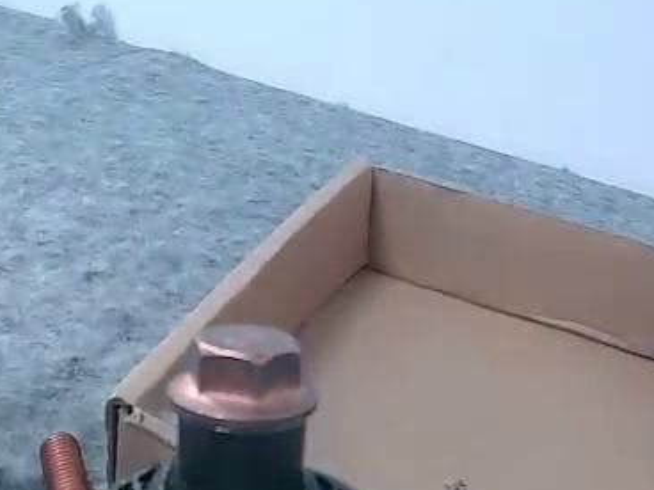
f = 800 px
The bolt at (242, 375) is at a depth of eleven centimetres.
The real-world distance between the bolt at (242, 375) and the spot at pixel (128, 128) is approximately thirty-four centimetres.
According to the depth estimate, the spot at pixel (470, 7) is forty-seven centimetres from the camera.
